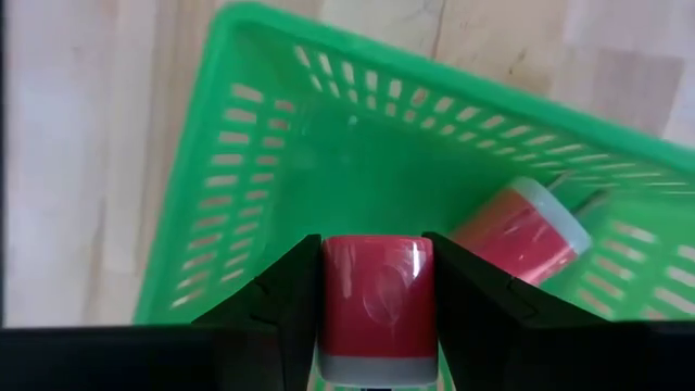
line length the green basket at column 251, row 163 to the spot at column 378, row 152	5.0 cm.
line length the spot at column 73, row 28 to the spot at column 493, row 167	18.7 cm.
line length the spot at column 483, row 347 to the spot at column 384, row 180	8.4 cm.
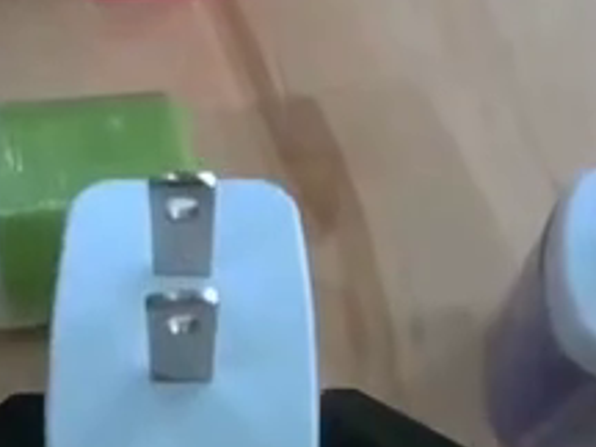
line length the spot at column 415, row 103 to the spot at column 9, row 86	7.7 cm.
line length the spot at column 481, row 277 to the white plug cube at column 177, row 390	7.6 cm.
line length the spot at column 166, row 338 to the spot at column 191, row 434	1.0 cm.
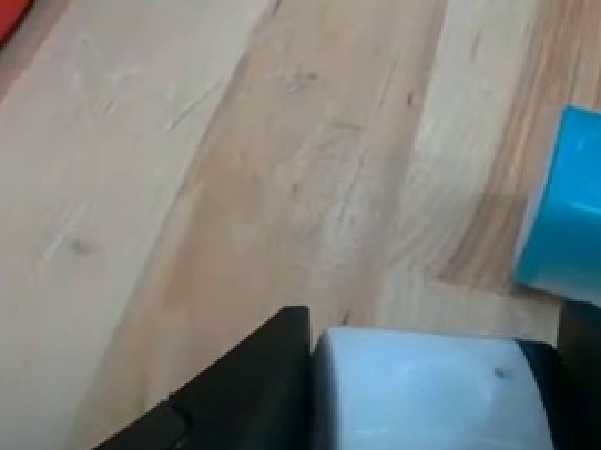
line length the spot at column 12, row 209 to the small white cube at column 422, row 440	9.6 cm.
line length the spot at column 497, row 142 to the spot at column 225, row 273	6.5 cm.
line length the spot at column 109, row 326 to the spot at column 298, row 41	8.0 cm.
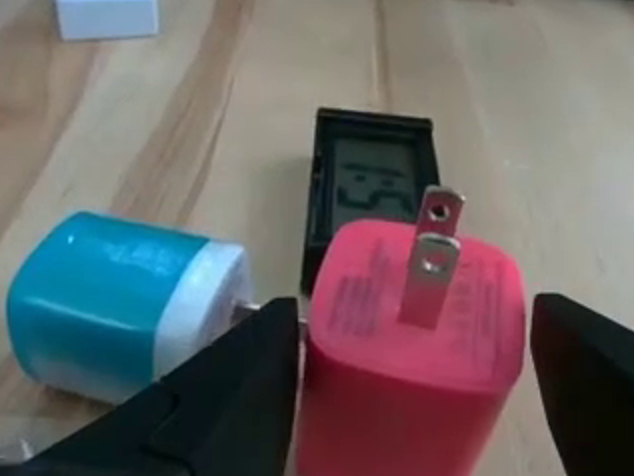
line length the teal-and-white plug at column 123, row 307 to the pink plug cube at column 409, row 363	4.9 cm.
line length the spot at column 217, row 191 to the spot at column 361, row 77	8.7 cm.
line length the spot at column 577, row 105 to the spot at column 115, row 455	22.5 cm.
